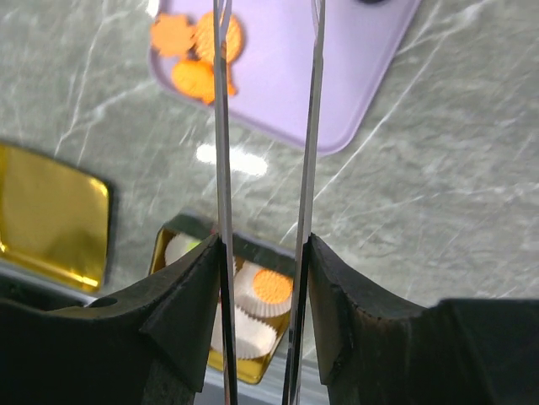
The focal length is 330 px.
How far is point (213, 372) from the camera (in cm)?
48.9
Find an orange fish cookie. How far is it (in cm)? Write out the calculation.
Pixel: (173, 33)
Opposite edges: (150, 35), (192, 37)
Size in the image = sqrt((192 - 150)^2 + (37 - 35)^2) = 42 px
True size: about 4.0 cm
Depth = focal length * true size / size in the image = 330 * 4.0 / 42 = 31.4 cm
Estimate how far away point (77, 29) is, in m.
0.345
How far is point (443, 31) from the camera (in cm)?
29.0
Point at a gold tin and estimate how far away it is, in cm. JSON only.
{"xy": [55, 206], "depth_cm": 43.0}
